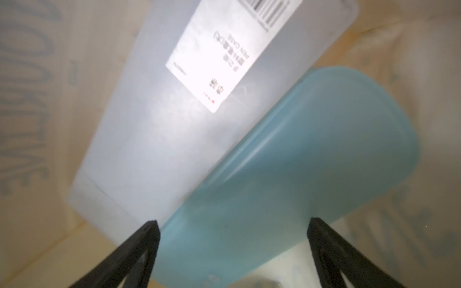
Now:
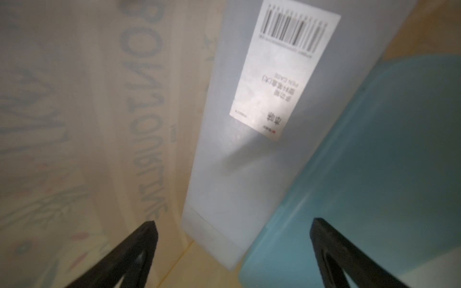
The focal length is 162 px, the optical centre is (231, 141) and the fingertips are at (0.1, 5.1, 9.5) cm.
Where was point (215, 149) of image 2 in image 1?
[138, 104]
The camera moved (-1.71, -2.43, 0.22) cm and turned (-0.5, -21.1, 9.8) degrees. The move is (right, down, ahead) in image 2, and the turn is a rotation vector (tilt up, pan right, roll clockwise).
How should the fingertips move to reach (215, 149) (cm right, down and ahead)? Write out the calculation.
In image 1: (138, 104)
Lens distortion: small, but non-square pixels can throw off triangulation
Depth ≈ 13.1 cm
Right of the camera = (x − centre x) × depth ÷ focal length = (215 − 231) × 13.1 ÷ 162 = -1.3 cm
Down from the camera = (y − centre y) × depth ÷ focal length = (149 − 141) × 13.1 ÷ 162 = 0.6 cm
From the fingertips = (right, down, depth) − fingertips = (-1.3, 0.6, 13.1) − (0.1, 5.1, 9.5) = (-1.4, -4.5, 3.6) cm
Would the fingertips close on that exact spot? no
